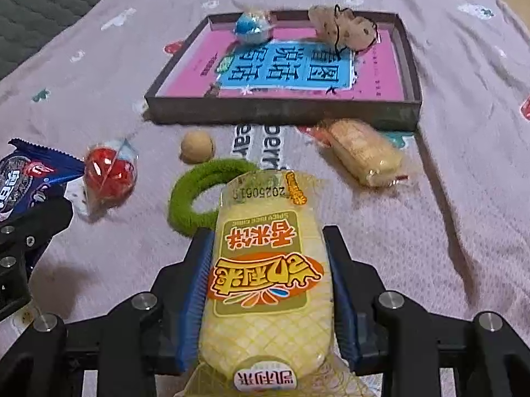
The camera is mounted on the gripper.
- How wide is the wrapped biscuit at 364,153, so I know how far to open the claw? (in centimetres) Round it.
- 4 cm.
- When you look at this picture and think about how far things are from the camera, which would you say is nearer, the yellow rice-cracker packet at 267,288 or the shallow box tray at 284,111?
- The yellow rice-cracker packet.
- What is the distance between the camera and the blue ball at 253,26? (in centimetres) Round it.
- 45 cm.
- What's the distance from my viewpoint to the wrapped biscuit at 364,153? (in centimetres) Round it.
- 26 cm.
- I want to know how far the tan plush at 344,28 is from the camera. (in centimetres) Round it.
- 40 cm.
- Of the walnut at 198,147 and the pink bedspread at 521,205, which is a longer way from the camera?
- The walnut.
